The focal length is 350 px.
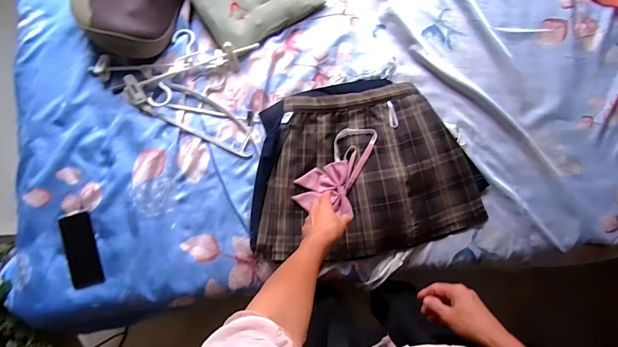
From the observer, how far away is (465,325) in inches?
19.71

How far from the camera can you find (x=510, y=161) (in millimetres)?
856

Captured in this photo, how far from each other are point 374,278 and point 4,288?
85.7 cm

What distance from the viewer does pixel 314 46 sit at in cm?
86.0

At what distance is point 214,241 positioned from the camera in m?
0.812

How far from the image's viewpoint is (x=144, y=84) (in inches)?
31.99

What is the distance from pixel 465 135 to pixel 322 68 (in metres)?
0.390

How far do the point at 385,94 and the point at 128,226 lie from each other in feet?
2.200

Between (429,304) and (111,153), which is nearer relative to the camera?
(429,304)

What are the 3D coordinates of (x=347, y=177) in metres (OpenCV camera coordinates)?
(0.091, 0.010, 0.808)

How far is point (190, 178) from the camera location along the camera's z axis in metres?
0.822

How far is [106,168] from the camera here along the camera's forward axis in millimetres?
809

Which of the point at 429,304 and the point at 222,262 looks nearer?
the point at 429,304

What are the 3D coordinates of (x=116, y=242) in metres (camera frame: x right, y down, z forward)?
(-0.439, 0.158, 0.798)

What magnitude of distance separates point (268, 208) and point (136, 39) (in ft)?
1.540

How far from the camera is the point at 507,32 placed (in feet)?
2.946

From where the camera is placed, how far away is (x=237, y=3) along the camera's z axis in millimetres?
820

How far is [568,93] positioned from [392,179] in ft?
1.724

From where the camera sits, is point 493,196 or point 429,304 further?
point 493,196

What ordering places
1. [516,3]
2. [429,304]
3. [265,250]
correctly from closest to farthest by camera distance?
[429,304]
[265,250]
[516,3]

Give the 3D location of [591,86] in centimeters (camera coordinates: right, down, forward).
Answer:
(74.2, -22.9, 90.5)

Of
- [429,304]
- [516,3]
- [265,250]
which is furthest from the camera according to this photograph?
[516,3]

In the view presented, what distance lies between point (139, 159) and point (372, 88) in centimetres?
57.7
